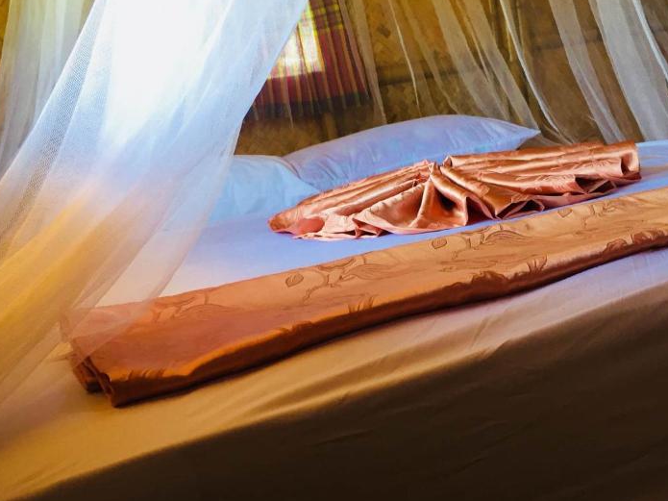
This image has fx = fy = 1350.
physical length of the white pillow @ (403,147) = 0.68m.
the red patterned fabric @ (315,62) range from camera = 3.92m.
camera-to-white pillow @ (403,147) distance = 3.65m.
